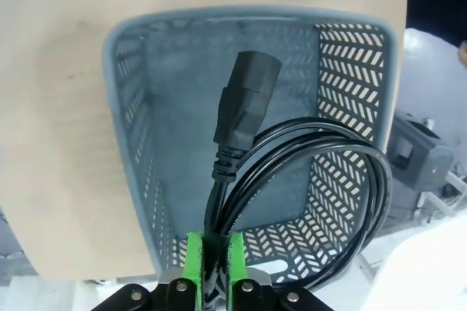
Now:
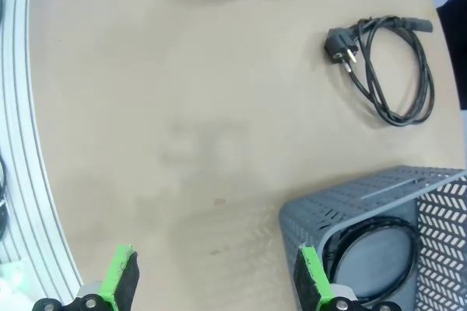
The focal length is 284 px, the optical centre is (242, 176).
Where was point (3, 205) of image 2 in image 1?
out of view
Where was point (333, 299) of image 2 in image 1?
on the gripper
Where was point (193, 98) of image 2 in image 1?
out of view
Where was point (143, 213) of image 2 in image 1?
[16, 36]
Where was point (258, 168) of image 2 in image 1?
out of view
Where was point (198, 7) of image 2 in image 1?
out of view
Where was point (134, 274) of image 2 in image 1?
on the gripper
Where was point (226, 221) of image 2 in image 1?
[85, 44]
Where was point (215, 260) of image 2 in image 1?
[71, 86]
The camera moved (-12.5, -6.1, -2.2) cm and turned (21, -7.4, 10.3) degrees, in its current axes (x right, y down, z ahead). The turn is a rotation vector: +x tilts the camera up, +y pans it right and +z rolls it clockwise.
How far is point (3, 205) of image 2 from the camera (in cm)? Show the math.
Same point in image 1: out of view, so can't triangulate
Estimated depth ≈ 38.2 cm
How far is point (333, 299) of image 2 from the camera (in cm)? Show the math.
Same point in image 1: it moves with the camera, so can't triangulate
Estimated depth ≈ 9.5 cm
